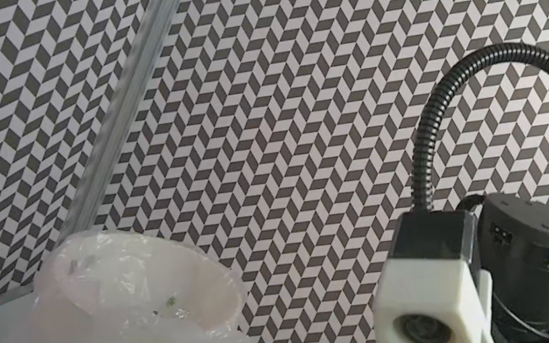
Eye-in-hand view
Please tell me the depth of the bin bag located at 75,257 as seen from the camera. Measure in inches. 21.0 in, roughly.
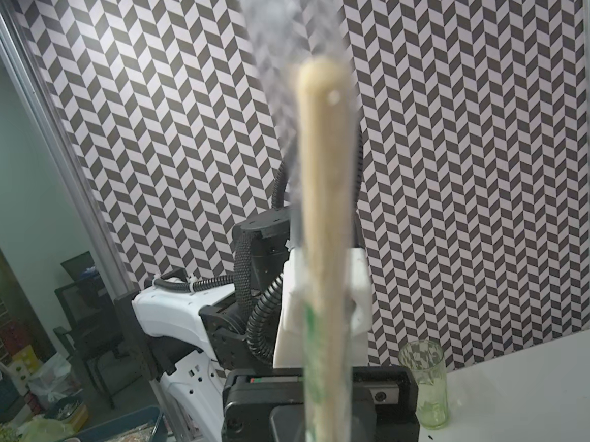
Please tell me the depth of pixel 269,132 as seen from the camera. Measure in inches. 25.3 in, roughly.
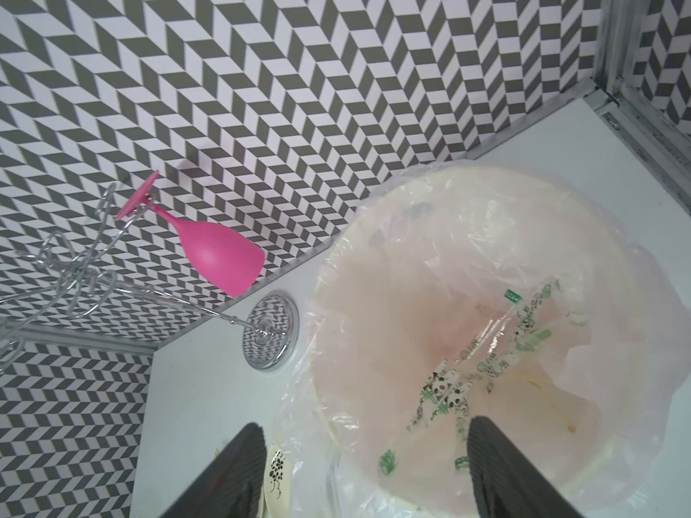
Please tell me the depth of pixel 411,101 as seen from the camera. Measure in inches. 15.4 in, roughly.
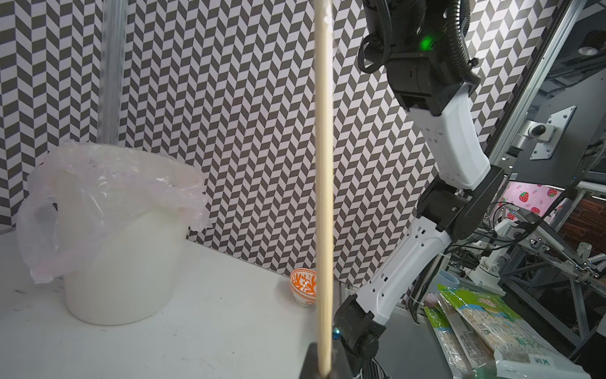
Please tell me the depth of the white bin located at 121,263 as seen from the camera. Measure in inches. 14.2 in, roughly.
